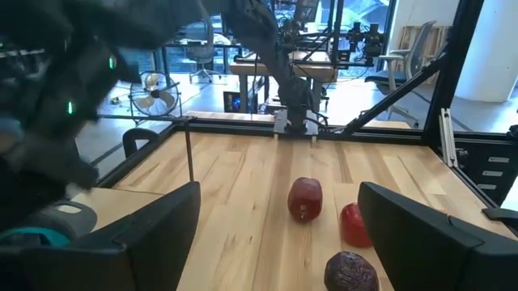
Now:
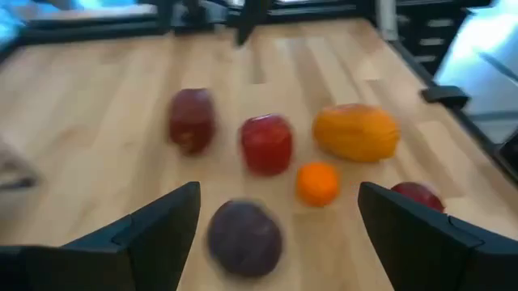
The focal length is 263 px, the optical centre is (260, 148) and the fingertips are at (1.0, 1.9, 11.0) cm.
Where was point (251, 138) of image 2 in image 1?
[351, 217]
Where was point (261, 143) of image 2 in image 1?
[360, 221]
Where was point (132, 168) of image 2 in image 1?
[259, 224]
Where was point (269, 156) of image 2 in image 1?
[363, 232]
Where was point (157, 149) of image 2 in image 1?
[275, 215]
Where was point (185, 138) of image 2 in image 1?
[303, 209]
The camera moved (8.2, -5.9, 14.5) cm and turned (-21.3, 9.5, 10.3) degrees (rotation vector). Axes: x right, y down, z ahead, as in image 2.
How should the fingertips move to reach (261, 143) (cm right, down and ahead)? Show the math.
Same point in image 1: (360, 221)
Lens distortion: small
With the camera's turn undone = (360, 221) rotated by (21.3, -9.5, -10.3) degrees = (313, 107)
Disparity in x = 313 - 261 = 52 px
Pixels from centre = 313 - 260 = 53 px
Depth = (focal length * move right - pixels from centre * move ahead) / disparity = (263 * 8.2 - 53 * 14.5) / 52 = (2156.6 - 768.5) / 52 = 1388.1 / 52 = 26.7 cm
Right of the camera = (x - centre x) * depth / focal length = (261 - 260) * 26.7 / 263 = 0.1 cm
Down from the camera = (y - centre y) * depth / focal length = (143 - 148) * 26.7 / 263 = -0.5 cm
Offset = (right, down, depth) - fingertips = (0.1, -0.5, 26.7) - (1.0, 1.9, 11.0) = (-0.9, -2.4, 15.7) cm
Between the fingers? no
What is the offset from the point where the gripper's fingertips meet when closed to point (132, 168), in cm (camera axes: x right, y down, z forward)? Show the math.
Same point in image 1: (259, 224)
Lens distortion: small
With the camera's turn undone = (259, 224) rotated by (21.3, -9.5, -10.3) degrees = (220, 128)
Disparity in x = 220 - 132 = 88 px
Pixels from centre = 220 - 260 = -40 px
Depth = (focal length * move right - pixels from centre * move ahead) / disparity = (263 * 8.2 - (-40) * 14.5) / 88 = (2156.6 - (-580)) / 88 = 2736.6 / 88 = 31.1 cm
Right of the camera: about -15.3 cm
Down from the camera: about 2.4 cm
Offset = (right, down, depth) - fingertips = (-15.3, 2.4, 31.1) - (1.0, 1.9, 11.0) = (-16.3, 0.5, 20.1) cm
Between the fingers? no
